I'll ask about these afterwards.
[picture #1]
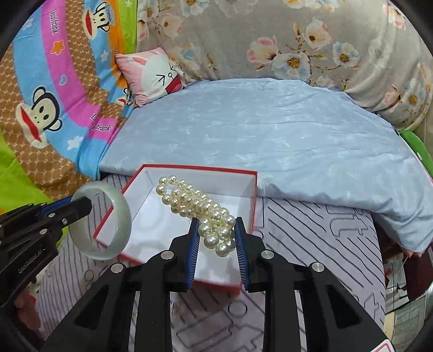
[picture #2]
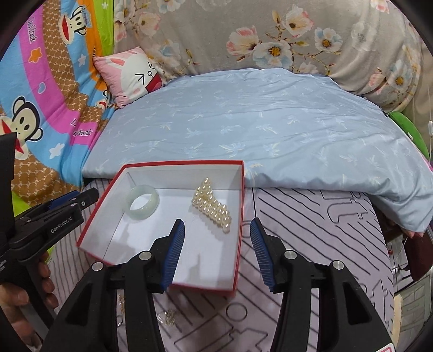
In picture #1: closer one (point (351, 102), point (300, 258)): Point (300, 258).
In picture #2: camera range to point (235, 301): 16.6 cm.
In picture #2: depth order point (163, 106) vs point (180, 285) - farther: Point (163, 106).
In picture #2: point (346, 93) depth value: 60.1 cm.
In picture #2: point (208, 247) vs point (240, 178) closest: Point (208, 247).
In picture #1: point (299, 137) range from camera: 39.6 cm.
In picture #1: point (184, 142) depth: 41.5 cm.
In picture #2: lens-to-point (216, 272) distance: 19.7 cm.
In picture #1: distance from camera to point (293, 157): 33.2 cm.
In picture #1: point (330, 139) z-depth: 38.2 cm.
